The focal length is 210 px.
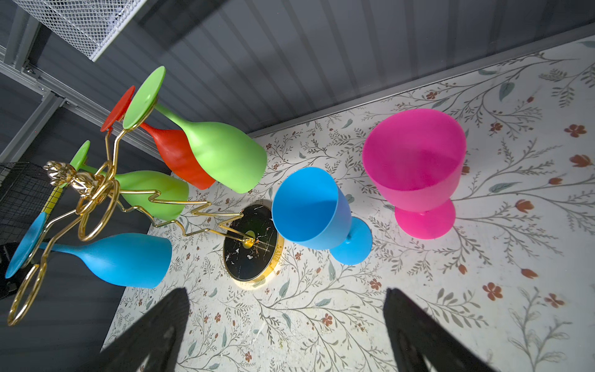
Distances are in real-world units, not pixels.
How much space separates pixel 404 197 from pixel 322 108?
402 millimetres

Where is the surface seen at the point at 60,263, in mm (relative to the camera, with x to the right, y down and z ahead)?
(-656, 223, 605)

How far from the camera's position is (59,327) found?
592 millimetres

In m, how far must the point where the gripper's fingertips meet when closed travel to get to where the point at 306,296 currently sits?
0.293

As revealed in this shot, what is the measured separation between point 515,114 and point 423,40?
0.179 meters

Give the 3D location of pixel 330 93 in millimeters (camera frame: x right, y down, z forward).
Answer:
(104, -196, 494)

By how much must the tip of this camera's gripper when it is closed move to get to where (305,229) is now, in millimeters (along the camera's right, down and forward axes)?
(26, 9, 180)

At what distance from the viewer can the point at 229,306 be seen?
0.431 metres

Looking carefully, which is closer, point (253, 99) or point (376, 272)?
point (376, 272)

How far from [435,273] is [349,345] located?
0.494ft

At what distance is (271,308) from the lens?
37.8 centimetres

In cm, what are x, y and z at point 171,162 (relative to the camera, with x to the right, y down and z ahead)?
(-18.9, -2.9, 34.5)

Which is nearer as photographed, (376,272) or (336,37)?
(376,272)

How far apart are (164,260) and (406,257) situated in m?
0.386

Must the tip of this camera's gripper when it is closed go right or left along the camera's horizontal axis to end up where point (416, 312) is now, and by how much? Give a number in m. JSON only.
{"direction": "right", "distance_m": 0.047}

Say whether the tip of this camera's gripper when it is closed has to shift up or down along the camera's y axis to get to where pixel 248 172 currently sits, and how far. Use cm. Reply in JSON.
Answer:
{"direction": "up", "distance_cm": 6.2}

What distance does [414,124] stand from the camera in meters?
0.214

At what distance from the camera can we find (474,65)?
356 millimetres

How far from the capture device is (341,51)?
0.405m

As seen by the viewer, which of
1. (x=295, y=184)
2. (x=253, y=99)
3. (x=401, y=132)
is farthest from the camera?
(x=253, y=99)

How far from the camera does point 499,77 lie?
326mm

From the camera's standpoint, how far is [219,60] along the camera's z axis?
0.466 meters

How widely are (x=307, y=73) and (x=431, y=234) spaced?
14.62 inches

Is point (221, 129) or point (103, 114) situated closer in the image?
point (221, 129)

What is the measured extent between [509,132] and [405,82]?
8.21 inches

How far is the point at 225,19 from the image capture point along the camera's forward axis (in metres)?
0.388

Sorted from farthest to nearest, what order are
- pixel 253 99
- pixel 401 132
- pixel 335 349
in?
pixel 253 99 → pixel 335 349 → pixel 401 132
